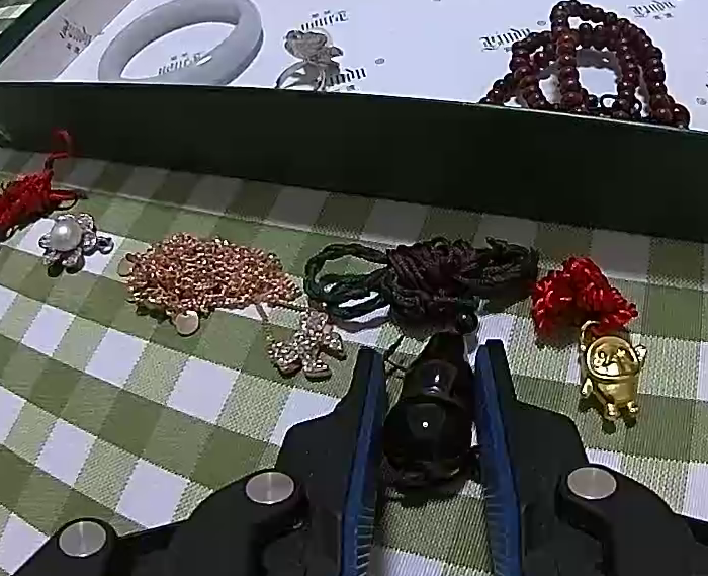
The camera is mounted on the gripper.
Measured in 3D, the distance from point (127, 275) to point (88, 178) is 2 inches.
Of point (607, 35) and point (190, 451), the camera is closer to point (190, 451).
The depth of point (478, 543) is 4 inches.
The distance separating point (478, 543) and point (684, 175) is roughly 3 inches.
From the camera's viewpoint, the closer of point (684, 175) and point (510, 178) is point (684, 175).
